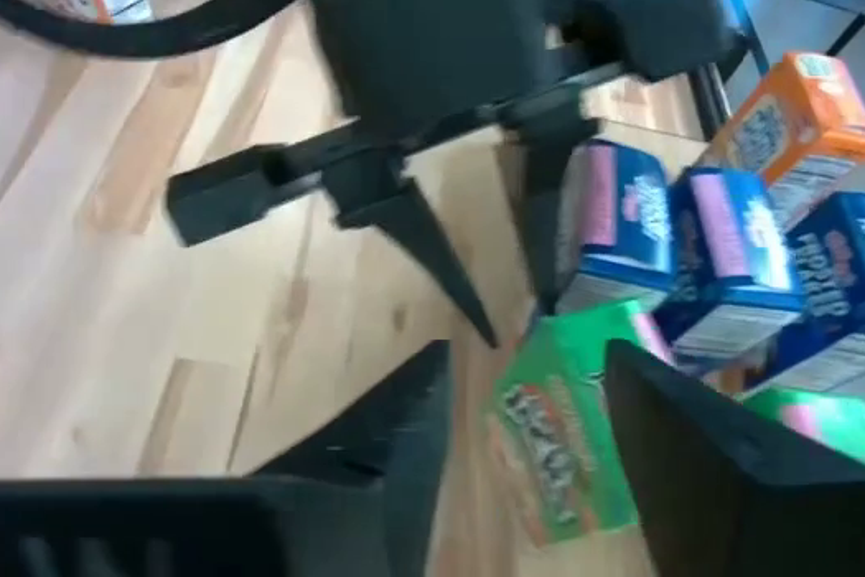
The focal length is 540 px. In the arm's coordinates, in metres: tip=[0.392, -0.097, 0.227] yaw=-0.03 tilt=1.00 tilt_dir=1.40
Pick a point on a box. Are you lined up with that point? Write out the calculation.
Box: at (798, 137)
Spot straight below the gripper: (418, 549)
Offset right in the image ~ 0.185 m
Offset up in the image ~ 0.197 m
Image right, in the arm's axes = (cos(yaw), sin(yaw)) = (cos(-0.03), sin(-0.03)) = (1.000, -0.030)
Image up, in the arm's axes = (-sin(yaw), cos(yaw)) = (0.030, 1.000)
Move = offset right * image right + offset up * image up = 0.185 * (1.000, -0.030) + 0.197 * (0.030, 1.000) = (0.191, 0.191) m
New position = tip + move = (0.392, -0.097) + (0.191, 0.191) = (0.583, 0.094) m
Length of the move = sqrt(0.191**2 + 0.191**2) = 0.270 m
Lined up (within 0.02 m)? 0.270 >= 0.02, so no
